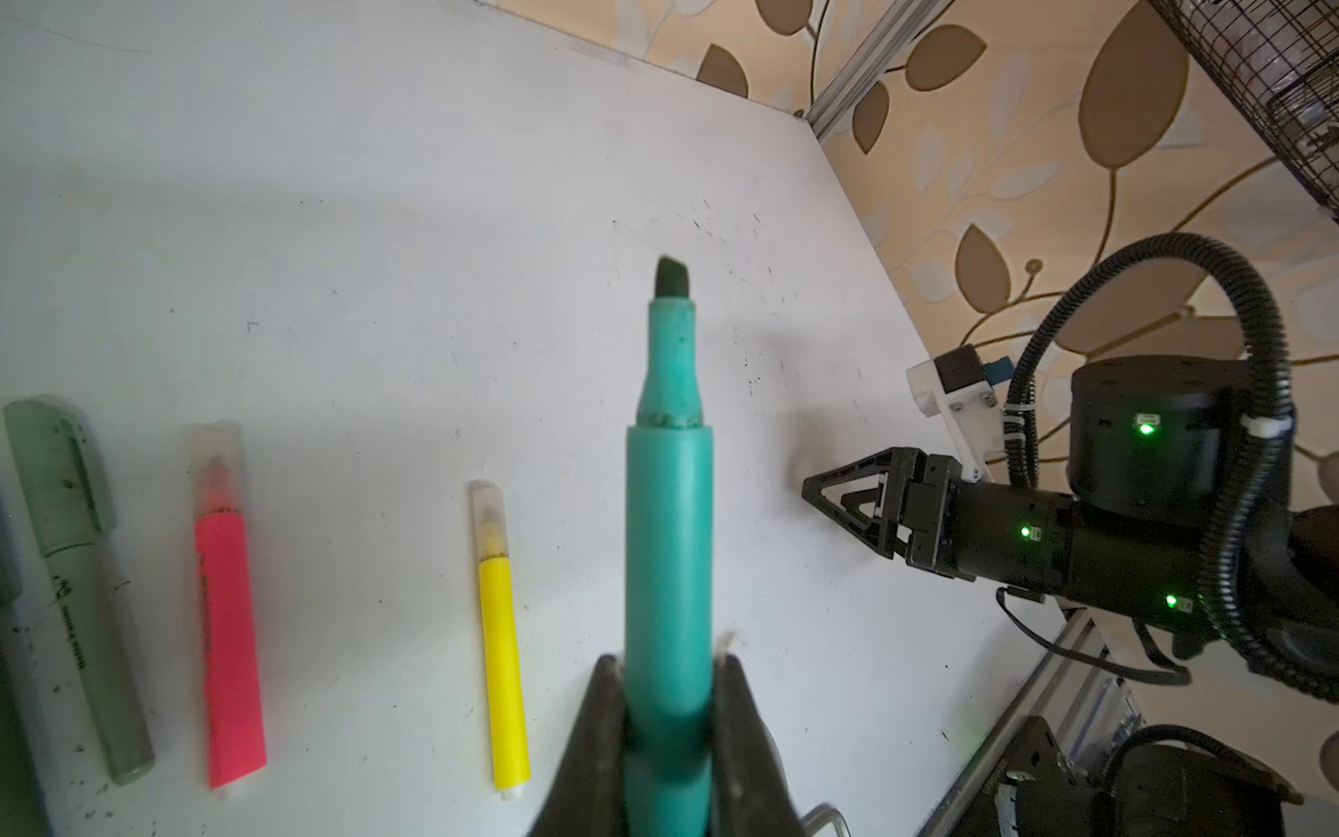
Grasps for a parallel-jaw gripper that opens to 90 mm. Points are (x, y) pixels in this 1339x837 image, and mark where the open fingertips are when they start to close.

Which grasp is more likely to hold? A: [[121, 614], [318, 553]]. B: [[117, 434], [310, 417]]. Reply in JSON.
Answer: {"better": "A", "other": "misses"}

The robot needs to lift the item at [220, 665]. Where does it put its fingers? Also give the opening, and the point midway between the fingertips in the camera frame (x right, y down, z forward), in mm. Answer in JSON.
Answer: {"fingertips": [[166, 633], [289, 598]], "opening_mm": 37, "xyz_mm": [-176, 74, 188]}

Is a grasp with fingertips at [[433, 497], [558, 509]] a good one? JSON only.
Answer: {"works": false, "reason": "slips"}

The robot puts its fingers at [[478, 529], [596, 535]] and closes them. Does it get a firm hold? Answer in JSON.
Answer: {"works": false, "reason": "slips"}

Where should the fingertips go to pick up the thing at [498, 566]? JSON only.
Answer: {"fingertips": [[457, 633], [532, 617]]}

